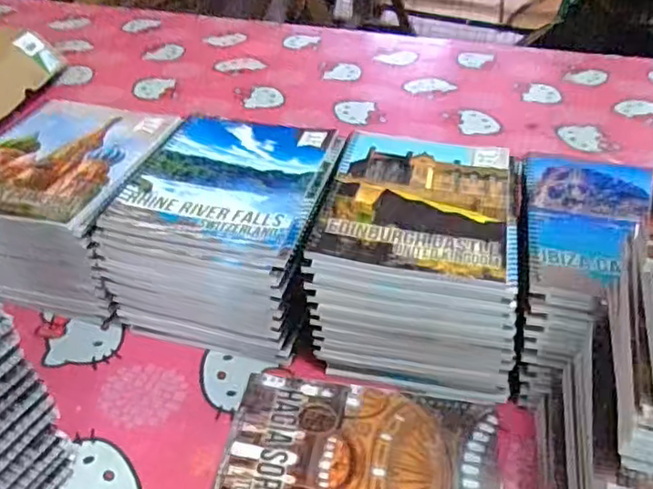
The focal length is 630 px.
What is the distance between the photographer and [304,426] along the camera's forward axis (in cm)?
47.7

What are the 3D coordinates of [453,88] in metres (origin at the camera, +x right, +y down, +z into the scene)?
(0.205, -0.250, 1.017)

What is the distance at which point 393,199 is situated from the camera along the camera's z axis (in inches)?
20.47

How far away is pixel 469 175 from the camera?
55.4cm

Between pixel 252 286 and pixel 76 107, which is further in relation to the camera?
pixel 76 107

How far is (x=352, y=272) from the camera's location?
18.34 inches

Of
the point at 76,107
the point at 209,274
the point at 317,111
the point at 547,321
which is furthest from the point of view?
the point at 317,111

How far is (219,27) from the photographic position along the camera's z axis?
1196 millimetres

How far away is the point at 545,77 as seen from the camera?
104.9 centimetres

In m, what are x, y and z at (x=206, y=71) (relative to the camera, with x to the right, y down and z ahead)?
(-0.197, -0.284, 1.039)

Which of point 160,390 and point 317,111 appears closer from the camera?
point 160,390

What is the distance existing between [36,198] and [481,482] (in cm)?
40.6

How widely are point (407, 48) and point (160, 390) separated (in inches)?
33.12

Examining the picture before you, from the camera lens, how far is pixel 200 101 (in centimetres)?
94.3

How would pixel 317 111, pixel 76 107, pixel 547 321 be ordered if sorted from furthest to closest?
pixel 317 111 → pixel 76 107 → pixel 547 321

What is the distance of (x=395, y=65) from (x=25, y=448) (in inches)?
34.67

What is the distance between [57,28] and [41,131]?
0.634m

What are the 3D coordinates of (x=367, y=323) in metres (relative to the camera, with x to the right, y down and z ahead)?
(0.032, 0.061, 0.487)

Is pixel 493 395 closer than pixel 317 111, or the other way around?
pixel 493 395

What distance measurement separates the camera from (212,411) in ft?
1.628

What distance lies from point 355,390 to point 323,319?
6.4 centimetres

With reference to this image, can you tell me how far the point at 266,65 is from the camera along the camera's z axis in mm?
1059

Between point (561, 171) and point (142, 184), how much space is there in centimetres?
36.4
